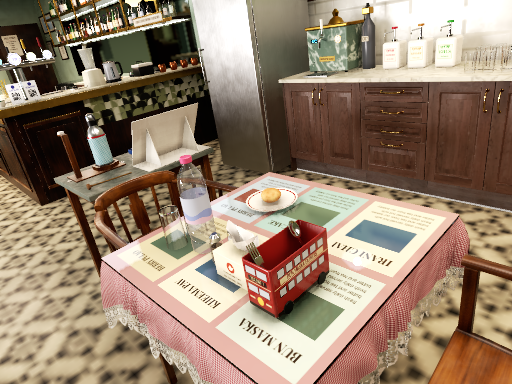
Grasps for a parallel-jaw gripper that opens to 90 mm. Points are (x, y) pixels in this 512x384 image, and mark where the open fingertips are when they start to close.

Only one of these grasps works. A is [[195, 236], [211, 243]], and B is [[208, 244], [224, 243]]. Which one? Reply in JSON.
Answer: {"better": "B", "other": "finger_hits_object"}

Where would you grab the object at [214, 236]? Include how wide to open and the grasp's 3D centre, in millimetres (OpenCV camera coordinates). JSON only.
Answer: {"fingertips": [[208, 245], [224, 242]], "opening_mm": 46, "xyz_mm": [-109, 144, 1008]}

